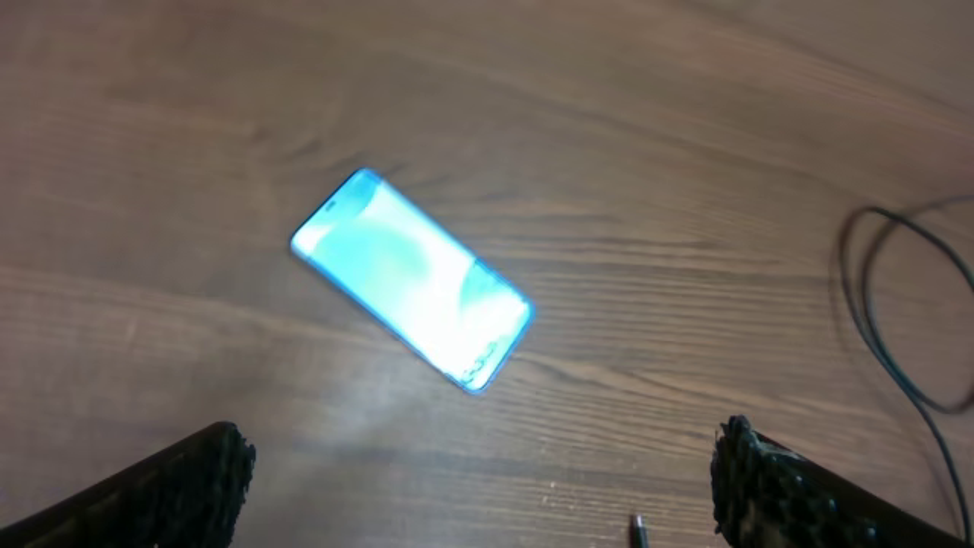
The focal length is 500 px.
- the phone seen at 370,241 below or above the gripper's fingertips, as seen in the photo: above
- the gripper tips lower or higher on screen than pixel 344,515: higher
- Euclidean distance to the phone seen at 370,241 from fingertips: 10 inches
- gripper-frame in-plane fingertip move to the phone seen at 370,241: 3 inches to the left and 2 inches down
